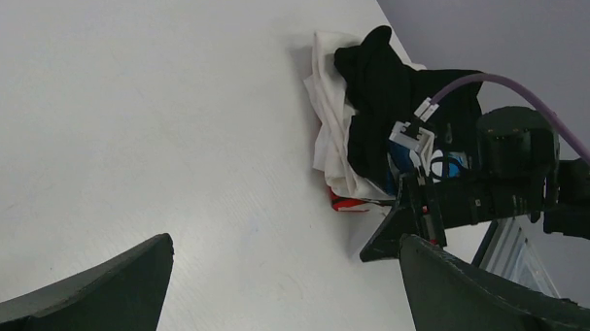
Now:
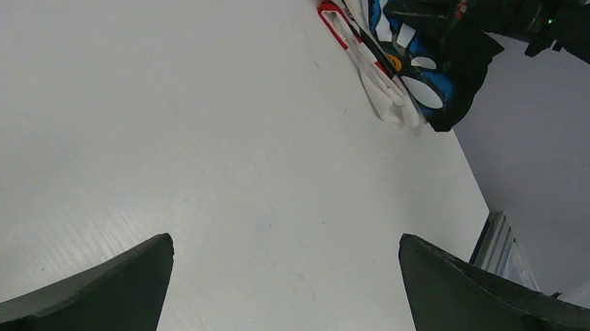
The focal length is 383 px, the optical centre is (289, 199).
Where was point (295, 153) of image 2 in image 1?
[281, 164]
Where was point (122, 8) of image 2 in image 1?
[119, 47]
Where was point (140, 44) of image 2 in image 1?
[134, 76]
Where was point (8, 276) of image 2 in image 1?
[23, 274]
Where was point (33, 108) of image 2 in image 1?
[44, 136]
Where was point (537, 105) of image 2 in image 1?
hidden
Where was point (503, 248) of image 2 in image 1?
[512, 249]
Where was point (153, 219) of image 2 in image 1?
[146, 226]
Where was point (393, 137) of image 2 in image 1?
hidden
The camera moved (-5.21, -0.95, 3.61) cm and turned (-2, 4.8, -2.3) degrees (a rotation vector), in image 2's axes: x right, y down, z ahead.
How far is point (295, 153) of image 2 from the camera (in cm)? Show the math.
In image 1: (281, 164)
Lens distortion: small
Corrected for the turn = (281, 164) rotated by (2, -4.8, 2.3) degrees = (250, 149)
Disparity in x = 250 - 295 = -45 px
Pixels from centre = 250 - 289 = -39 px
Depth = (focal length * move right - pixels from centre * move ahead) / disparity = (383 * (-5.21) - (-39) * 3.61) / (-45) = (-1995.43 - (-140.79)) / (-45) = -1854.64 / (-45) = 41.2 cm
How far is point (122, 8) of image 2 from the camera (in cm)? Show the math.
In image 1: (119, 47)
Lens distortion: small
Corrected for the turn = (119, 47) rotated by (2, -4.8, 2.3) degrees = (83, 17)
Disparity in x = 83 - 122 = -39 px
Pixels from centre = 83 - 289 = -206 px
Depth = (focal length * move right - pixels from centre * move ahead) / disparity = (383 * (-5.21) - (-206) * 3.61) / (-39) = (-1995.43 - (-743.66)) / (-39) = -1251.77 / (-39) = 32.1 cm
